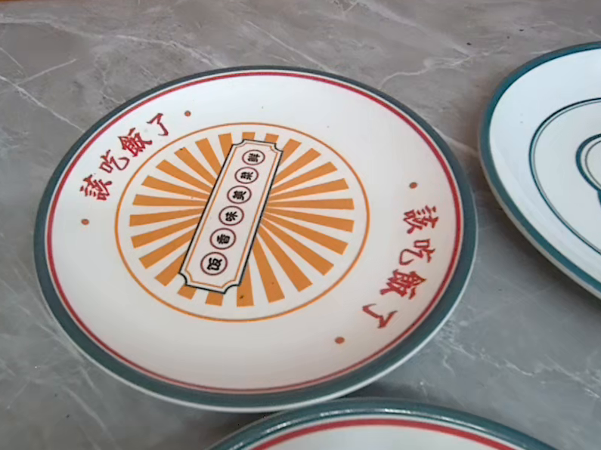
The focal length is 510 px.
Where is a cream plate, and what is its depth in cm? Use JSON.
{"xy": [254, 226], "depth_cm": 22.3}
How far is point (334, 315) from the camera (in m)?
0.191
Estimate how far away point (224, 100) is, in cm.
27.3
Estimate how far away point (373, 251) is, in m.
0.210
